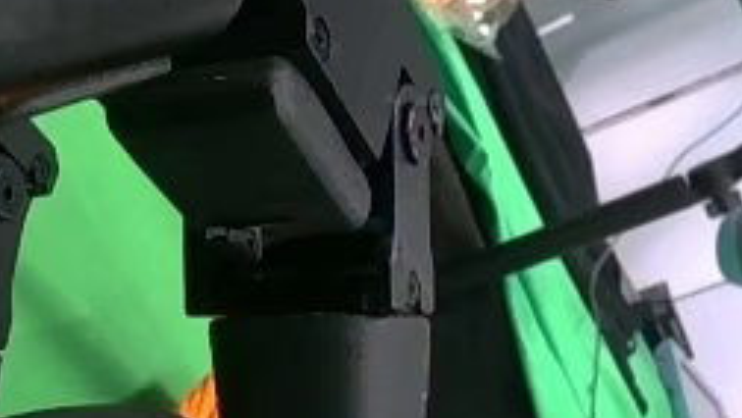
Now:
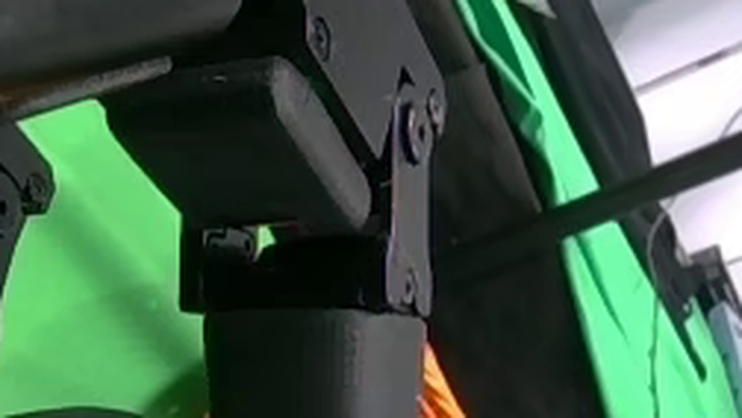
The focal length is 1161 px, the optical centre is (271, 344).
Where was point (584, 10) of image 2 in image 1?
[534, 51]
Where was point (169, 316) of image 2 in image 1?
[108, 345]
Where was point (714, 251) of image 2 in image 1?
[662, 288]
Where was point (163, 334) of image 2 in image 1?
[99, 367]
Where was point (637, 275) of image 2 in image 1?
[579, 311]
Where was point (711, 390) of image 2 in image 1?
out of view
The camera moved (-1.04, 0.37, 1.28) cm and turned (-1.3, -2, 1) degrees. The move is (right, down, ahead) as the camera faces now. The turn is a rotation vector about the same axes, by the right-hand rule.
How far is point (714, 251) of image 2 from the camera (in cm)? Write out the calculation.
Match in image 1: (662, 288)
Lens distortion: small
With the camera's turn undone = (662, 288) rotated by (1.3, 2, -1) degrees = (707, 253)
Disparity in x = 707 − 714 = -7 px, too small to triangulate
Depth by eye ≈ 191.8 cm
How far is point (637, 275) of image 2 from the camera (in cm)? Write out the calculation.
Match in image 1: (579, 311)
Lens distortion: small
With the camera's turn undone = (579, 311) rotated by (1.3, 2, -1) degrees = (622, 278)
Disparity in x = 622 − 637 = -15 px
Pixels from centre = 622 − 271 = 351 px
Depth = (focal length × move right − pixels from centre × move ahead) / disparity = (1161 × (-1.04) − 351 × 1.28) / (-15) = (-1207.44 − 449.28) / (-15) = -1656.72 / (-15) = 110.4 cm
